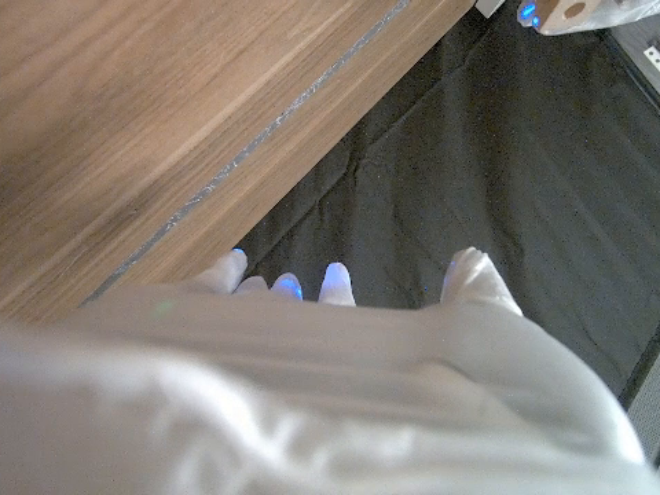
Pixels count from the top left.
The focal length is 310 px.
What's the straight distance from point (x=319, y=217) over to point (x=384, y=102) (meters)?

0.288

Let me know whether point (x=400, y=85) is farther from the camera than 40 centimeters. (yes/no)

Yes

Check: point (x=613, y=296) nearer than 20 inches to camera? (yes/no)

No

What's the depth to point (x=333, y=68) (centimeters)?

35.9

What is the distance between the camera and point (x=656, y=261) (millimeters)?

780

